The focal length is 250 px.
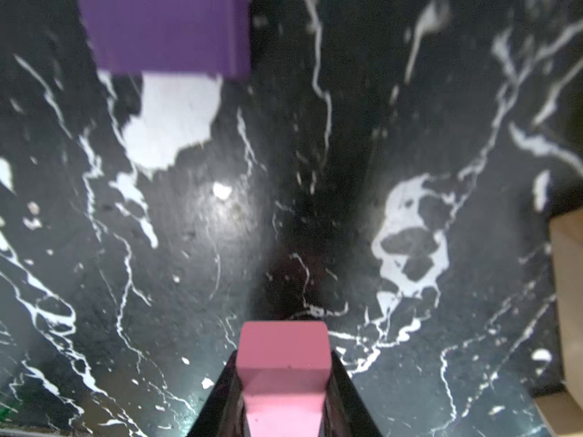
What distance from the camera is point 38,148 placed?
0.075 metres

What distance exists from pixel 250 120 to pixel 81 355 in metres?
0.152

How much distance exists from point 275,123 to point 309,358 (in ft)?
0.207

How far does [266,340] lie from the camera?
0.075 meters

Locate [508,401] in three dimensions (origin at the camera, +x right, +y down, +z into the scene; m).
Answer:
(0.103, 0.081, 0.117)

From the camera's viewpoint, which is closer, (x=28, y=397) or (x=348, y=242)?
(x=348, y=242)

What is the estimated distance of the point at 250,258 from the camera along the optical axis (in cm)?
8.8

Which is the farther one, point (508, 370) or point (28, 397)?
point (28, 397)

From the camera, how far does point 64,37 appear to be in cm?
6.0

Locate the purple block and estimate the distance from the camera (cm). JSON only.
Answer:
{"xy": [167, 34], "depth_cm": 4.6}

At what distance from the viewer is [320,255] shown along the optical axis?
0.279ft

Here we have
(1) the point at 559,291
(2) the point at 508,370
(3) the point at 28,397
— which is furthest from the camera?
(3) the point at 28,397

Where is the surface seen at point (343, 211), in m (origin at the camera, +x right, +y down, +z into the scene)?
(0.016, -0.002, 0.076)

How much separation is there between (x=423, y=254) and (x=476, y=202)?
21 millimetres

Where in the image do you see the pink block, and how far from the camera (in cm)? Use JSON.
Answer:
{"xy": [283, 362], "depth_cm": 7.1}

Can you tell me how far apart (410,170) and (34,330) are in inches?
7.24

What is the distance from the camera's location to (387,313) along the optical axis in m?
0.096

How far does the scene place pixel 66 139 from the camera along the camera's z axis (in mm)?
72

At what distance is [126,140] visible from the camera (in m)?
0.071
